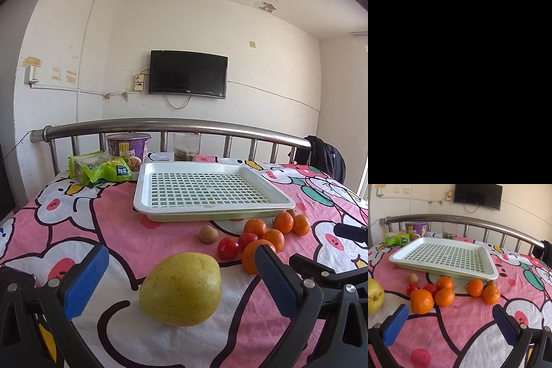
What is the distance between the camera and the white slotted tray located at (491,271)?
27.0 centimetres
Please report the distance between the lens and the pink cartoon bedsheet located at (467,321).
16.7 centimetres
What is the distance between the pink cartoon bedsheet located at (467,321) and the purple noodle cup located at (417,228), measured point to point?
44.8 centimetres
